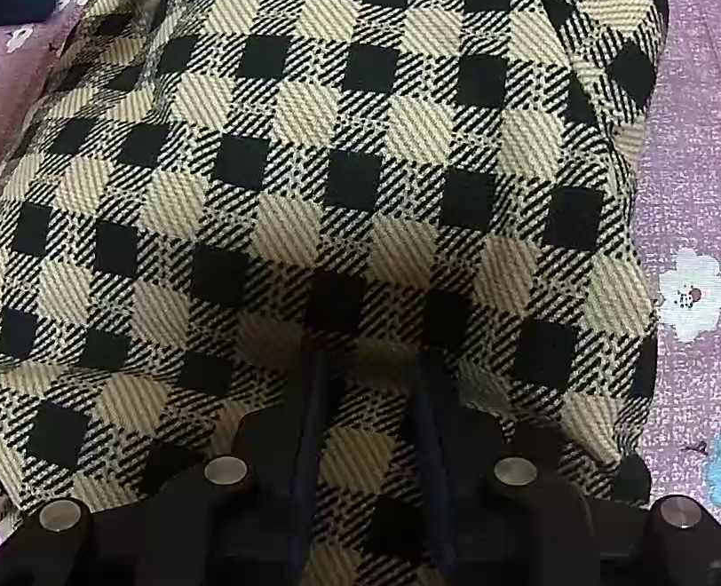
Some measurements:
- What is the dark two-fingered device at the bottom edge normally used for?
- Gripping and picking up objects
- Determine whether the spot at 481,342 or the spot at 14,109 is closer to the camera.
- That's the spot at 481,342.
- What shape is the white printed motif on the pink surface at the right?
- A flower shape with rounded petals
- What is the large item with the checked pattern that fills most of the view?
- It is a piece of woven checked fabric, possibly a garment.
